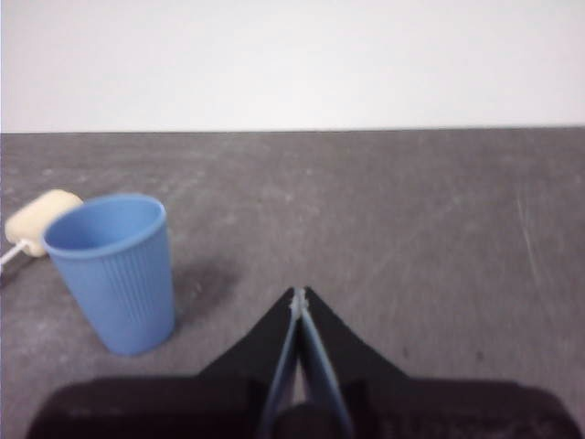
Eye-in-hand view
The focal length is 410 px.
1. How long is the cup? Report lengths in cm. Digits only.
12.0
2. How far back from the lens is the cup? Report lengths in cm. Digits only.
31.8
